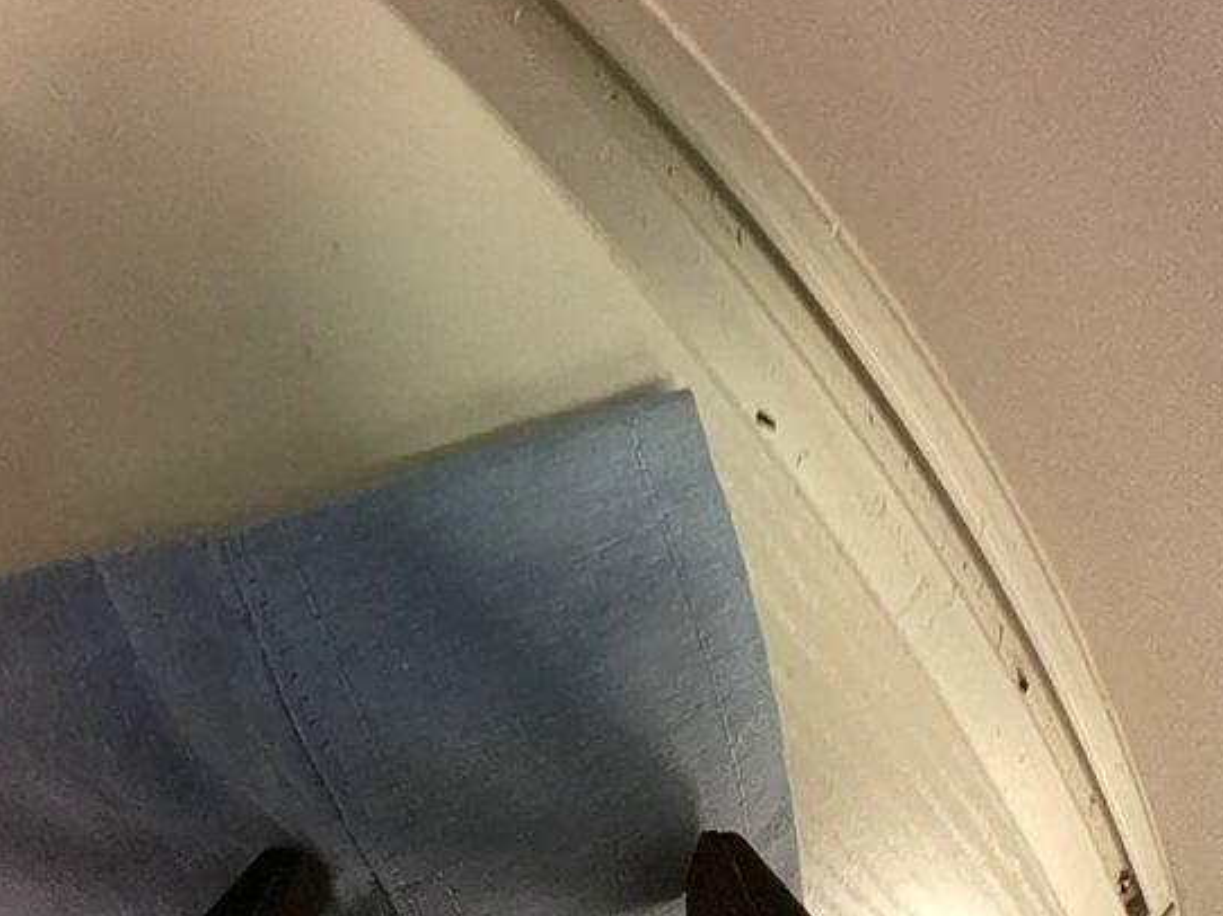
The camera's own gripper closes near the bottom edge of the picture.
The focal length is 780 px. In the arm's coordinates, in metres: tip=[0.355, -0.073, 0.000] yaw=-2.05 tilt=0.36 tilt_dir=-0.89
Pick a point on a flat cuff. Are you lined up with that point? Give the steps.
Flat cuff: at (472, 648)
Spot straight below the gripper: (490, 865)
Error right in the picture ≈ -0.001 m
Error up in the picture ≈ 0.031 m
Picture right, in the arm's axes = (cos(yaw), sin(yaw)) = (cos(-2.05), sin(-2.05)) = (-0.461, -0.887)
Picture up, in the arm's axes = (-sin(yaw), cos(yaw)) = (0.887, -0.461)
Move = error right * picture right + error up * picture up = -0.001 * (-0.461, -0.887) + 0.031 * (0.887, -0.461) = (0.028, -0.013) m
New position = tip + move = (0.355, -0.073) + (0.028, -0.013) = (0.383, -0.086) m
Distance to move = sqrt(0.028^2 + (-0.013)^2) = 0.031 m
Lined up (within 0.02 m)? 0.031 >= 0.02, so no
